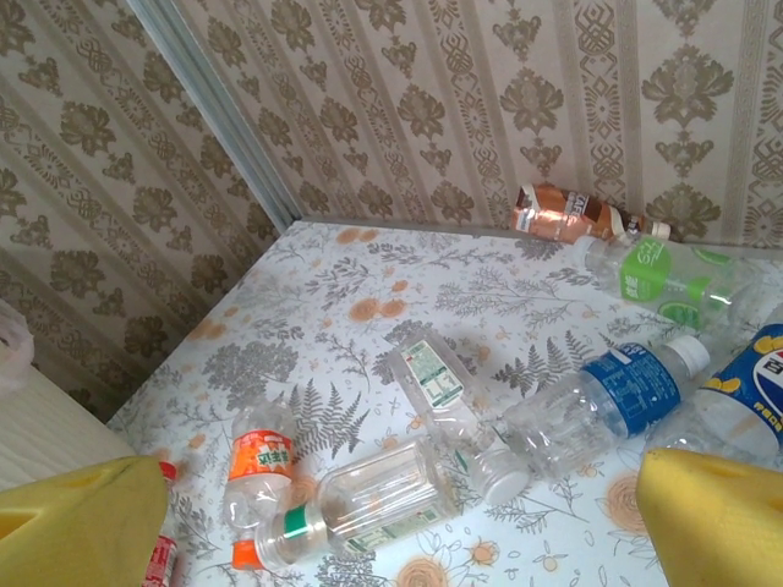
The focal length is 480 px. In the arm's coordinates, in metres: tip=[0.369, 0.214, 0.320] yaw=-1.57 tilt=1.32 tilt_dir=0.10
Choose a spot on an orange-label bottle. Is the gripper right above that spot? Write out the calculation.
Orange-label bottle: at (259, 459)
Going straight down, the gripper lands: below the image
Error right in the image ≈ -0.228 m
Error up in the image ≈ 0.187 m
Image right, in the arm's axes = (cos(yaw), sin(yaw)) = (cos(-1.57), sin(-1.57)) = (0.001, -1.000)
Image up, in the arm's axes = (-sin(yaw), cos(yaw)) = (1.000, 0.001)
Move = error right * image right + error up * image up = -0.228 * (0.001, -1.000) + 0.187 * (1.000, 0.001) = (0.187, 0.228) m
New position = tip + move = (0.369, 0.214) + (0.187, 0.228) = (0.556, 0.442) m
Length of the move = sqrt(0.187^2 + 0.228^2) = 0.295 m
Lined up (within 0.02 m)? 0.295 >= 0.02, so no
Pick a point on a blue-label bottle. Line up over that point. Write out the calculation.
Blue-label bottle: at (624, 391)
Going straight down, the gripper lands: below the image
Error right in the image ≈ 0.086 m
Error up in the image ≈ 0.167 m
Image right, in the arm's axes = (cos(yaw), sin(yaw)) = (cos(-1.57), sin(-1.57)) = (0.001, -1.000)
Image up, in the arm's axes = (-sin(yaw), cos(yaw)) = (1.000, 0.001)
Move = error right * image right + error up * image up = 0.086 * (0.001, -1.000) + 0.167 * (1.000, 0.001) = (0.167, -0.086) m
New position = tip + move = (0.369, 0.214) + (0.167, -0.086) = (0.536, 0.128) m
Length of the move = sqrt(0.167^2 + (-0.086)^2) = 0.188 m
Already lined up (within 0.02 m)? 0.188 >= 0.02, so no
